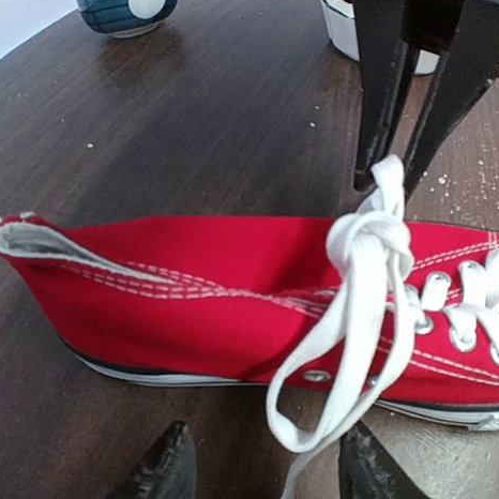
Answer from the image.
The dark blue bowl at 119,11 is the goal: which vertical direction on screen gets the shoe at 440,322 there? up
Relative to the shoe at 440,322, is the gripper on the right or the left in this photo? left
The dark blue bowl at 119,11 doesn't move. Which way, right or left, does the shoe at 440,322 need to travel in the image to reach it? left
